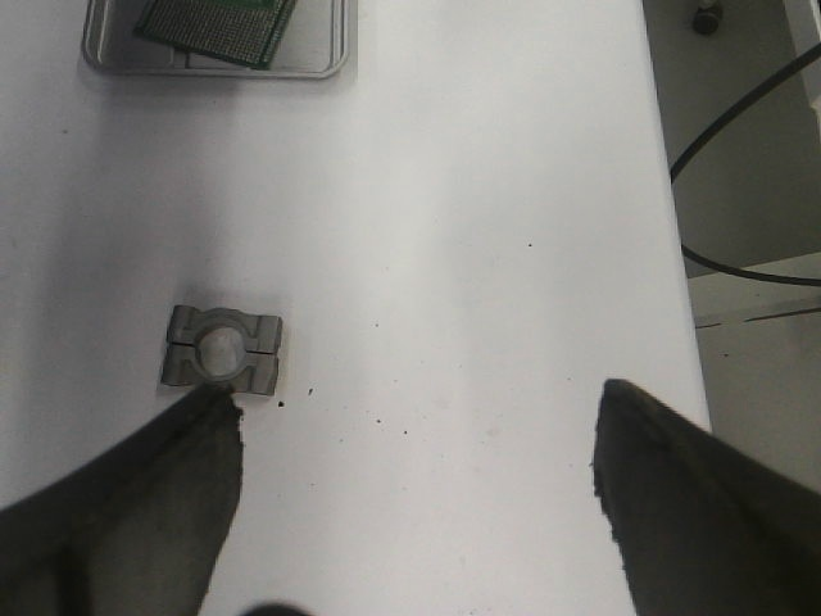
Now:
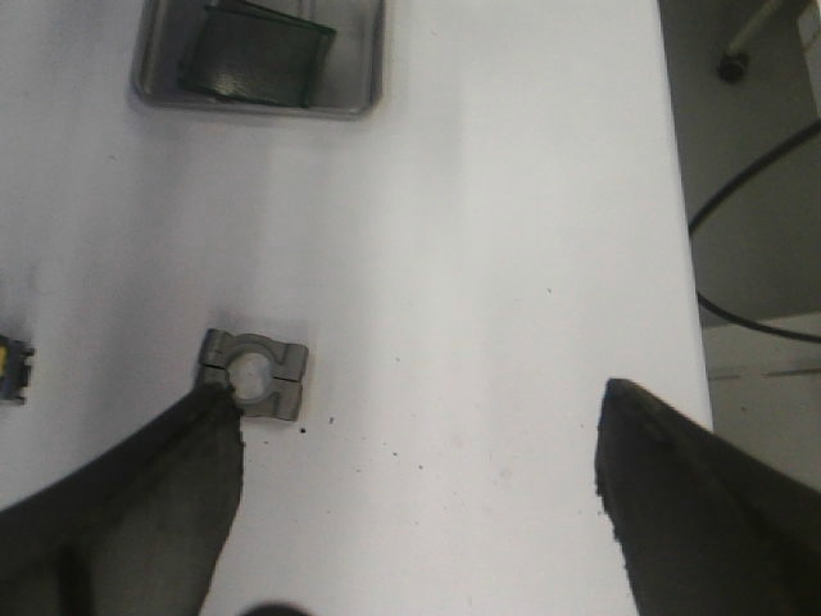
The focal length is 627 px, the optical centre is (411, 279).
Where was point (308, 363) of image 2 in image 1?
[283, 335]
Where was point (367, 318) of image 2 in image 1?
[343, 286]
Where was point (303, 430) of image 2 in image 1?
[281, 403]
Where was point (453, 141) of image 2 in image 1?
[423, 99]
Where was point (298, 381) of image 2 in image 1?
[273, 354]
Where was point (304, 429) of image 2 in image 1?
[282, 402]
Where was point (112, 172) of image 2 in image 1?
[67, 146]
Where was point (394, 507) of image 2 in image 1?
[379, 475]
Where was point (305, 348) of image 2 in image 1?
[279, 319]
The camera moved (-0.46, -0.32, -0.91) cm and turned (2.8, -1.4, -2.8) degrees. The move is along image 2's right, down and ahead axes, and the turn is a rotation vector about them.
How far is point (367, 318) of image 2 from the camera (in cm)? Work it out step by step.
Same point in image 1: (343, 286)
Lens distortion: small
Corrected for the turn = (343, 286) rotated by (-2.8, 1.4, 2.8) degrees = (357, 314)
Parallax in x = 357 - 367 = -10 px
Pixels from centre = 357 - 411 = -54 px
Depth = (focal length · move right - pixels from centre · move ahead) / parallax = (627 · (-0.46) - (-54) · (-0.91)) / (-10) = (-288.42 - 49.14) / (-10) = -337.56 / (-10) = 33.8 cm
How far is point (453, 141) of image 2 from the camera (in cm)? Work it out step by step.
Same point in image 1: (423, 99)
Lens distortion: small
Corrected for the turn = (423, 99) rotated by (-2.8, 1.4, 2.8) degrees = (446, 133)
Parallax in y = 133 - 141 = -8 px, too small to triangulate
Estimated depth ≈ 37.9 cm
